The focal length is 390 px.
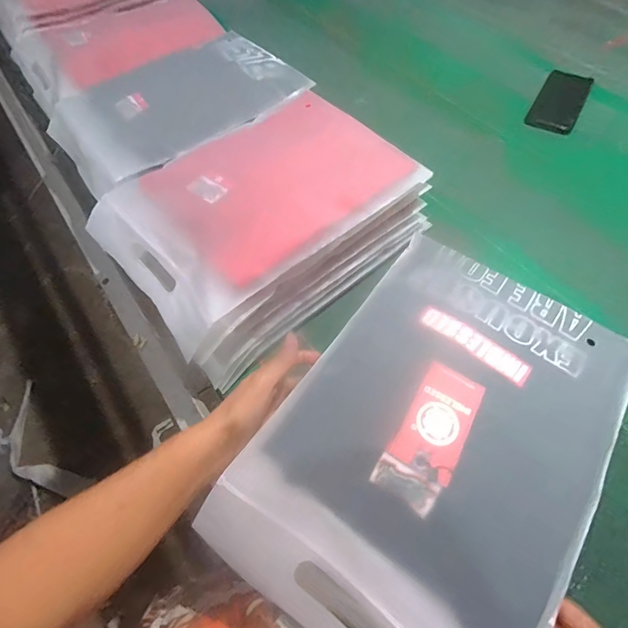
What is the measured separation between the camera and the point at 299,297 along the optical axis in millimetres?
465

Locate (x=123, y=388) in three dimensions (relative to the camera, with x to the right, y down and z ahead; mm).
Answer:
(-705, 278, 1432)

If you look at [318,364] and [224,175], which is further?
[224,175]

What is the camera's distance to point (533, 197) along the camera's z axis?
0.81 meters

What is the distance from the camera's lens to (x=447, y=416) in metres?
0.31

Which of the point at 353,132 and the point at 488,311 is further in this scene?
the point at 353,132

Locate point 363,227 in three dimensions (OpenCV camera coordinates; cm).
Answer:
(5.8, -10.2, 45.7)

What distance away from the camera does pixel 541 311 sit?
371 millimetres

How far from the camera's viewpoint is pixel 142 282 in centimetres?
45.7

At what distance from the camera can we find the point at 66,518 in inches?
11.58

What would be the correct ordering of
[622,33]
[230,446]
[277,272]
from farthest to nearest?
[622,33]
[277,272]
[230,446]

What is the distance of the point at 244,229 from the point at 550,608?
0.41 meters

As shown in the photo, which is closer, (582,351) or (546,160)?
(582,351)

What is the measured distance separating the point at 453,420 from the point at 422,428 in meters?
0.03

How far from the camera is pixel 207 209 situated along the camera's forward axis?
17.07 inches

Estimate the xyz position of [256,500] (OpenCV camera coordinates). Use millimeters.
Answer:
(-46, 148, 308)

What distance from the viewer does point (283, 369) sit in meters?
0.35

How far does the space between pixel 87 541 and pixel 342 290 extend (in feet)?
1.19

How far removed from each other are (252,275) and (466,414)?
0.24 meters

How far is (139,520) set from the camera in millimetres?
306

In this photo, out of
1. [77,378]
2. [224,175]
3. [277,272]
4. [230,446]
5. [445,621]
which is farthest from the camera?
[77,378]

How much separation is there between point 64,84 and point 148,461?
711 mm

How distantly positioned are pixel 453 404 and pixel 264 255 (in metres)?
0.23
